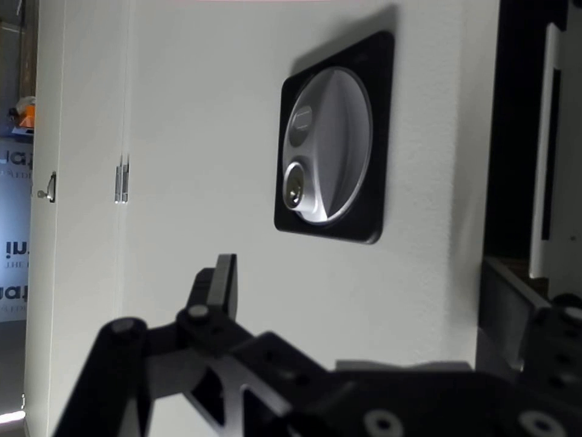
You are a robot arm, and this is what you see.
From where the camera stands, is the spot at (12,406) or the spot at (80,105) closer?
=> The spot at (80,105)
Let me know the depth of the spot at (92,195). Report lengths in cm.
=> 87.2 cm
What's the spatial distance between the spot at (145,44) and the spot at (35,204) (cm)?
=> 128.6 cm
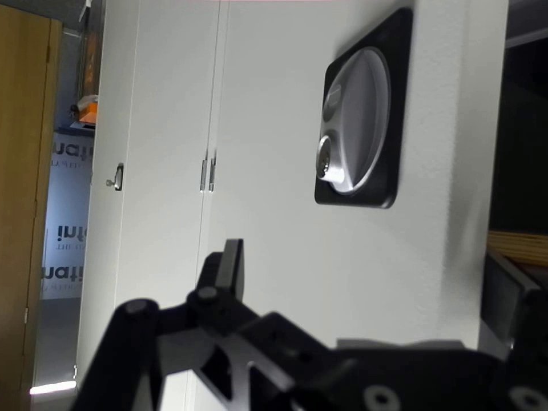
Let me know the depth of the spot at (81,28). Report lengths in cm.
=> 254.6 cm
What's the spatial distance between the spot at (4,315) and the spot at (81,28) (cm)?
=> 188.3 cm
